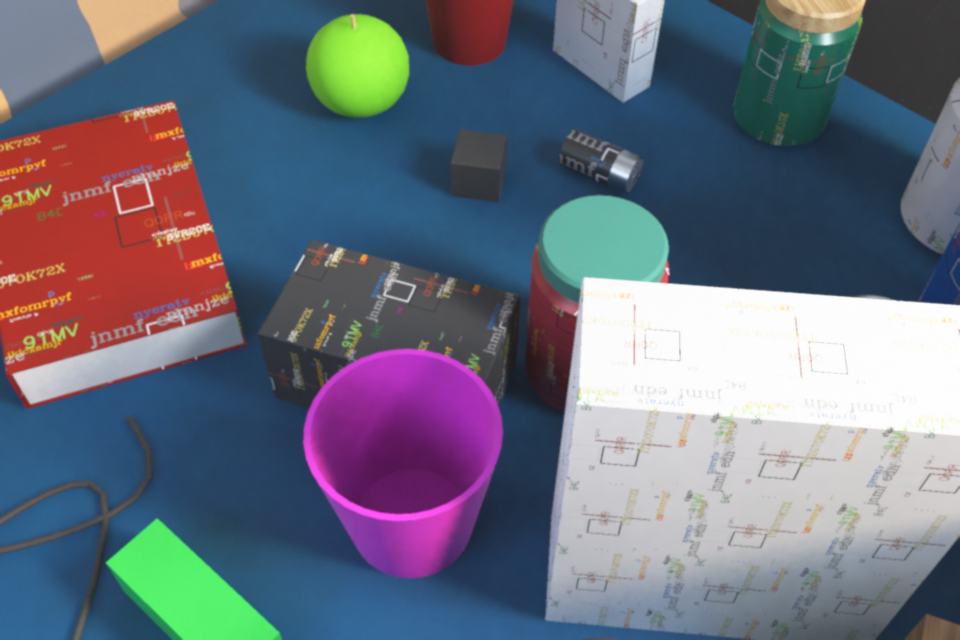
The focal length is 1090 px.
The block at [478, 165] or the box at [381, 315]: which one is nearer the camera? The box.
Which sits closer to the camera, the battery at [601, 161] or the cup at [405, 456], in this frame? The cup.
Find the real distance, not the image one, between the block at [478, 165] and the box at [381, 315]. 6.2in.
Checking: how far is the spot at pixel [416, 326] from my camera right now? 22.7in.
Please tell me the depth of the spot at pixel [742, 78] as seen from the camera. 29.0in.
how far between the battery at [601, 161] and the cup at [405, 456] 9.7in.
